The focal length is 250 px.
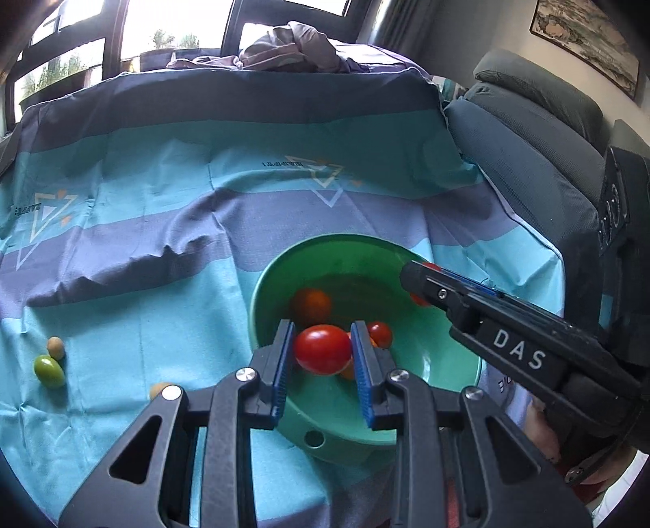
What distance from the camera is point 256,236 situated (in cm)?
32.9

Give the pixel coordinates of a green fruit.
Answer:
(48,370)

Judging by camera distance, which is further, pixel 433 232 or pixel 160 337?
pixel 433 232

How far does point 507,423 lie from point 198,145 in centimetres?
57.3

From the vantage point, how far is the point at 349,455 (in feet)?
0.38

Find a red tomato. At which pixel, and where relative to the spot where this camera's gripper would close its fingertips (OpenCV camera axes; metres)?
[322,351], offset (-0.001, 0.004, -0.023)

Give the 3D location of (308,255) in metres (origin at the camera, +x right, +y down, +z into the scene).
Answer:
(-0.017, -0.011, 0.242)

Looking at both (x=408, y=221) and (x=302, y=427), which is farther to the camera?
(x=408, y=221)

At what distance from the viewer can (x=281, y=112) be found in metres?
0.50

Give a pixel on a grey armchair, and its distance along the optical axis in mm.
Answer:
(527, 162), 504 mm

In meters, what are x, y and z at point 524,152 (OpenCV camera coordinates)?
(0.607, -0.348, 0.519)

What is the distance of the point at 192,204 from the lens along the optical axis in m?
0.31

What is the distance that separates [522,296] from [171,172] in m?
0.75

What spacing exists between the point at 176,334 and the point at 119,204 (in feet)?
0.90

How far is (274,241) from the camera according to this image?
33.0 centimetres

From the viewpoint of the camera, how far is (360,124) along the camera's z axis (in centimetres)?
55.2

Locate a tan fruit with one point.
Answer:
[55, 347]

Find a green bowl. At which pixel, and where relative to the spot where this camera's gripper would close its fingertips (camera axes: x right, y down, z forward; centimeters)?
[336,243], offset (1.2, -5.8, 12.5)

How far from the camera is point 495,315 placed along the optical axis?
61 millimetres

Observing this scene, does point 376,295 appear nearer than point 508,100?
Yes

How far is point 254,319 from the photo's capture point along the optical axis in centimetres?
16.4

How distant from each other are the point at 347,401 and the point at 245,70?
25.89 inches
